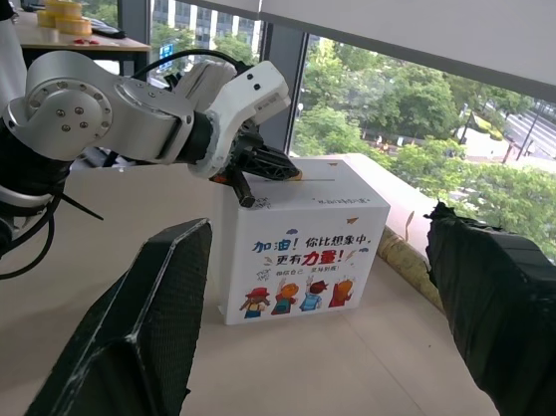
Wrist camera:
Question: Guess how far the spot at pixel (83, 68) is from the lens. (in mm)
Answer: about 281 mm

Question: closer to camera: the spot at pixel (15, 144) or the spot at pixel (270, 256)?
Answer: the spot at pixel (15, 144)

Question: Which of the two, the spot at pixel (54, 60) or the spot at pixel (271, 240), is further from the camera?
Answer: the spot at pixel (271, 240)

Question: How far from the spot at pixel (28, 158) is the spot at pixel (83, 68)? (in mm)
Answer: about 80 mm

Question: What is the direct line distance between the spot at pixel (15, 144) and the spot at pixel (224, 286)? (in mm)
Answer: about 263 mm

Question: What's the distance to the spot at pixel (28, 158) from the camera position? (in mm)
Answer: about 290 mm

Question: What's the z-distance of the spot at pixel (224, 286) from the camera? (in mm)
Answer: about 465 mm

